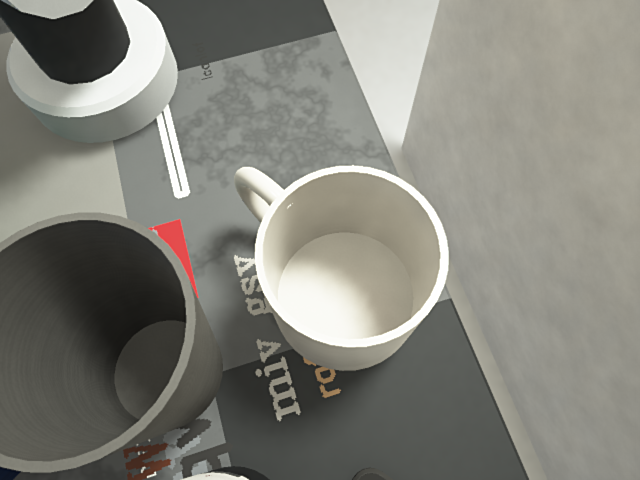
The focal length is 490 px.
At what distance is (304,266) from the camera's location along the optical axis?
280 mm

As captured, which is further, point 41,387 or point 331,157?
point 331,157

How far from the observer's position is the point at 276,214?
0.718 ft

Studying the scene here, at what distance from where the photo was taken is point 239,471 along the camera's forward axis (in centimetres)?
22.2

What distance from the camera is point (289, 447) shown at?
0.817ft

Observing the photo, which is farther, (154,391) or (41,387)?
(154,391)

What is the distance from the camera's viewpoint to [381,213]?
0.252 metres

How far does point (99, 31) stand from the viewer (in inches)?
10.67

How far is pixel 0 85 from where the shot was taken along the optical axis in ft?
1.099

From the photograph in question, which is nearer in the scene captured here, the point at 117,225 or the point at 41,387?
the point at 117,225

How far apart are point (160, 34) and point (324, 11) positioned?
0.119 m

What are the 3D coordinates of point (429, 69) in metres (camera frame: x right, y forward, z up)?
(0.203, 0.915, 0.316)

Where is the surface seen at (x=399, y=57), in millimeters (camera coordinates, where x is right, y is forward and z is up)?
(211, 1314, 485)

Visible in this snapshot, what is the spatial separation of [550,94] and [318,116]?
403mm

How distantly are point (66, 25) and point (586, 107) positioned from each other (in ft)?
1.685

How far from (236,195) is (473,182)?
2.168 feet

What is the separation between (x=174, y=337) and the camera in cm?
26.6

